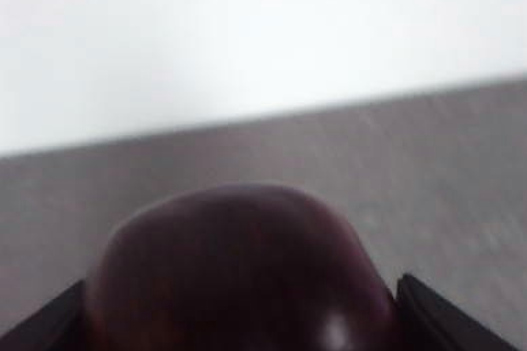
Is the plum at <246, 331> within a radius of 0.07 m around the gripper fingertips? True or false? True
